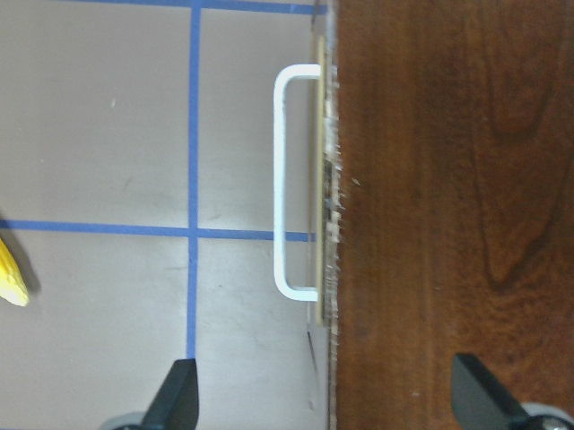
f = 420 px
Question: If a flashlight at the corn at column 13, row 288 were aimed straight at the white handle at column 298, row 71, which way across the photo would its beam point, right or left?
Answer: right

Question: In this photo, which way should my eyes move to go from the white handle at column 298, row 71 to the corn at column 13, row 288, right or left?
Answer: left

